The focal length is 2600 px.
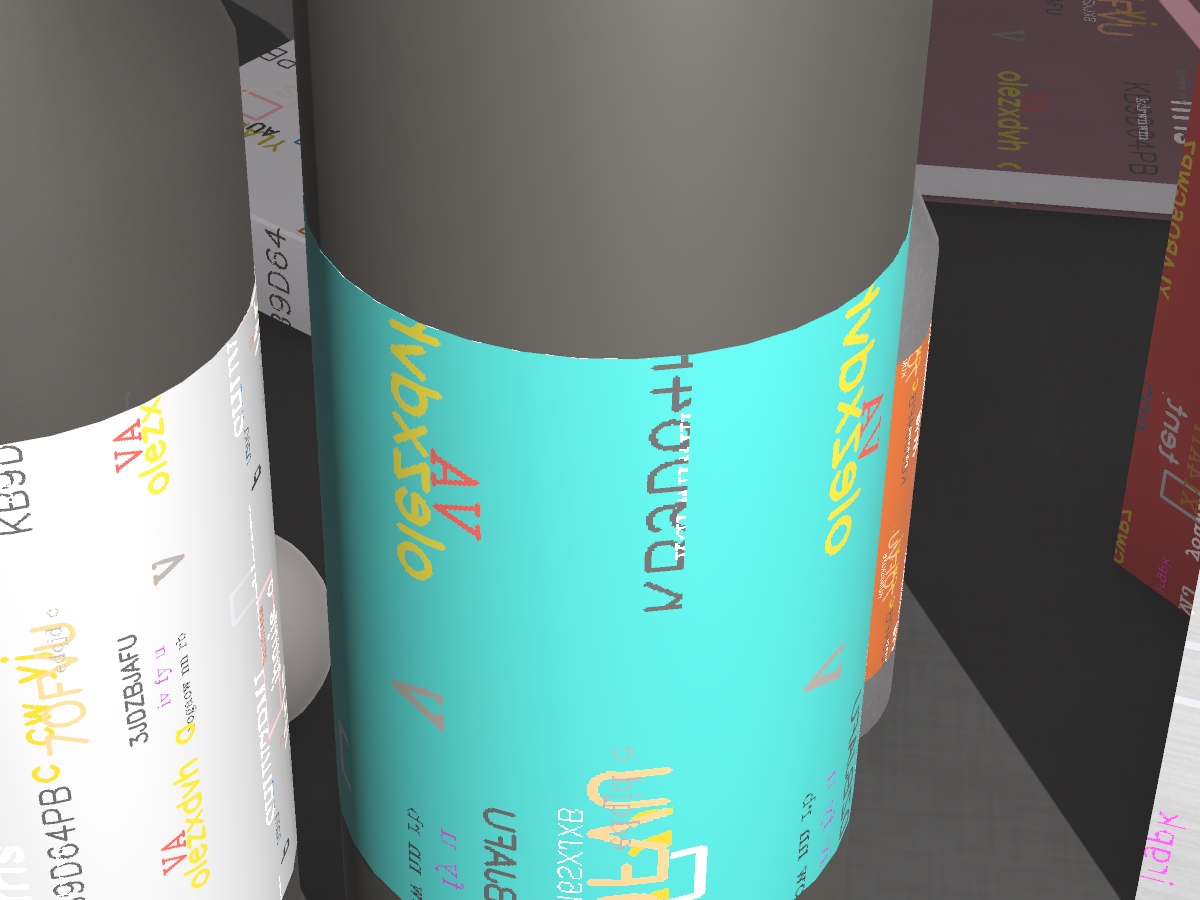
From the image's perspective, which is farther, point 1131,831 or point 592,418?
point 1131,831

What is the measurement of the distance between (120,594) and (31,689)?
0.019 metres

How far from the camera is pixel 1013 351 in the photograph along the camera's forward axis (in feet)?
2.042

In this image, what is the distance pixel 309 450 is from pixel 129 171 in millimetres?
267

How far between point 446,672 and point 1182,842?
0.152m

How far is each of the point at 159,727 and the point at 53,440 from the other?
55mm

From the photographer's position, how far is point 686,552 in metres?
0.363

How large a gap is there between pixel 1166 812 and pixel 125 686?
19.3cm

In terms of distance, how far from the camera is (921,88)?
1.161ft

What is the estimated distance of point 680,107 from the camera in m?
0.320

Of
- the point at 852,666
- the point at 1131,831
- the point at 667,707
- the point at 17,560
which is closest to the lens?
the point at 17,560

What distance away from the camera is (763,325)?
1.131ft

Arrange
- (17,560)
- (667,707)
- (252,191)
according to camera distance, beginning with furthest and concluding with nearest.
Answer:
(252,191) > (667,707) > (17,560)

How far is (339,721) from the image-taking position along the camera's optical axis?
421 millimetres

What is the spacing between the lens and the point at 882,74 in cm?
33.6

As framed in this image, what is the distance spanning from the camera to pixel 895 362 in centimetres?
38.2

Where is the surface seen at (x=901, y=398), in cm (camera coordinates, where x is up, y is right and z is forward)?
(0.9, 5.4, 46.5)

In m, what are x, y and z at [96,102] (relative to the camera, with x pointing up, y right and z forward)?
(0.042, -0.061, 0.317)

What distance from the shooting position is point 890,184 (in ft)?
1.153

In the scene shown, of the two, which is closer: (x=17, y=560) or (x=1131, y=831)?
(x=17, y=560)

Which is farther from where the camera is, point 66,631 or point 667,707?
point 667,707

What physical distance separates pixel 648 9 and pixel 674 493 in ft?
0.242

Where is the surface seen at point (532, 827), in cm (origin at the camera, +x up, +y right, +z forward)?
(-5.7, -1.0, 39.4)
